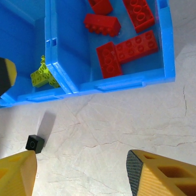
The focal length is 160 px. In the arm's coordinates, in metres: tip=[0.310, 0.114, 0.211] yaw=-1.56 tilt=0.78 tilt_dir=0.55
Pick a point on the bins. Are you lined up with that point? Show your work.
Bins: at (22, 53)
Spot straight below the gripper: (136, 139)
Offset right in the image ≈ -0.232 m
Offset up in the image ≈ 0.191 m
Image right, in the arm's axes = (cos(yaw), sin(yaw)) = (cos(-1.56), sin(-1.56)) = (0.011, -1.000)
Image up, in the arm's axes = (-sin(yaw), cos(yaw)) = (1.000, 0.011)
Move = offset right * image right + offset up * image up = -0.232 * (0.011, -1.000) + 0.191 * (1.000, 0.011) = (0.188, 0.234) m
Goal = tip + move = (0.310, 0.114) + (0.188, 0.234) = (0.498, 0.348) m
Length of the move = sqrt(0.188^2 + 0.234^2) = 0.300 m
Lined up (within 0.02 m)? 0.300 >= 0.02, so no
